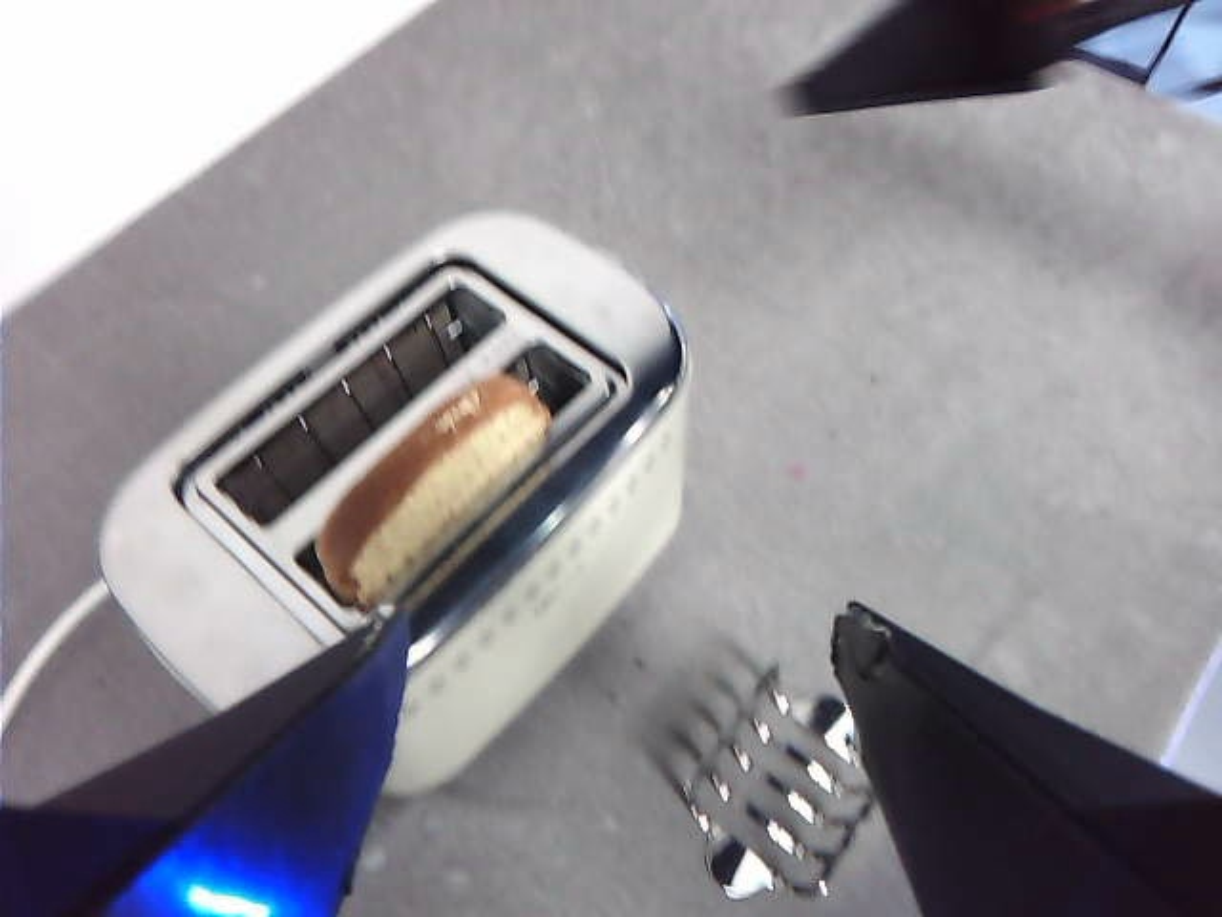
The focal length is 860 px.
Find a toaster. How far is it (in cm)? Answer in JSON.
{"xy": [554, 554], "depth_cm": 36.3}
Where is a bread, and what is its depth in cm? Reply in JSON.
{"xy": [436, 488], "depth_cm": 32.9}
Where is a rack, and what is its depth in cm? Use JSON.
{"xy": [774, 803], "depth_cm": 46.1}
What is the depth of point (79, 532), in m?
0.550
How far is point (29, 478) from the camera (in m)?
0.569
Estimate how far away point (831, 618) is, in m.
0.509
